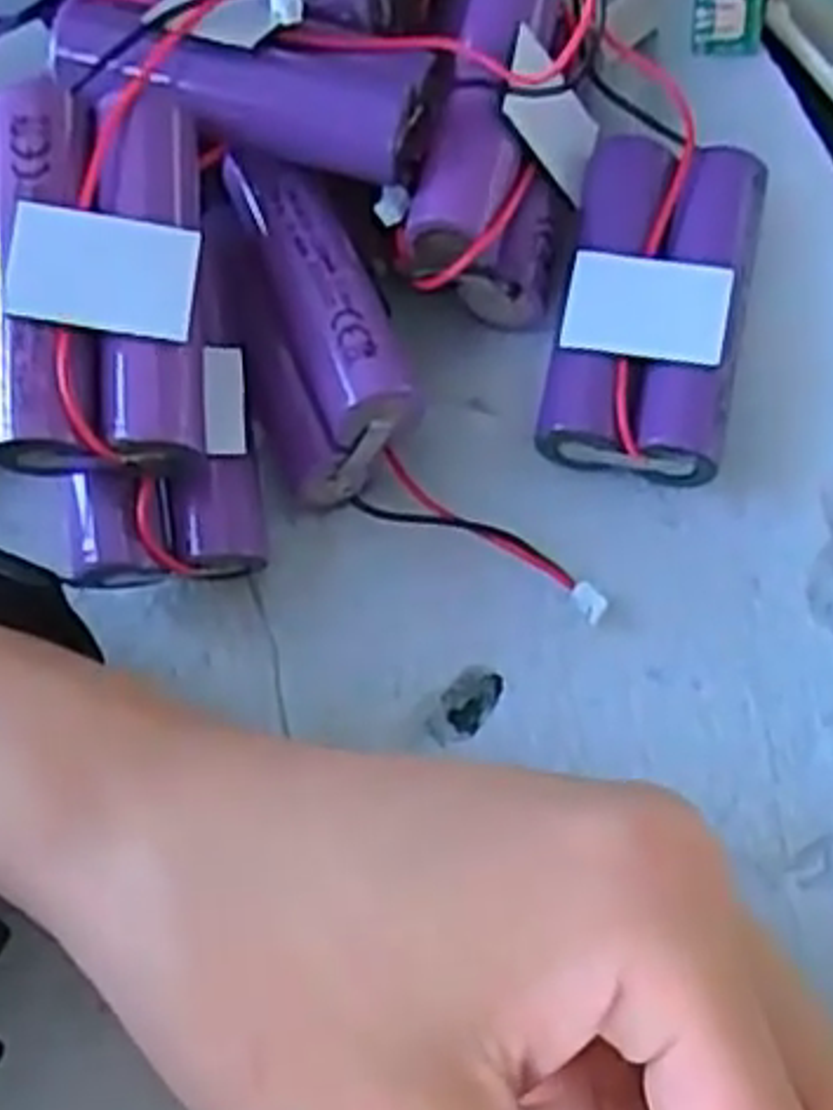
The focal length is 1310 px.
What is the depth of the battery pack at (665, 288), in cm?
26.0
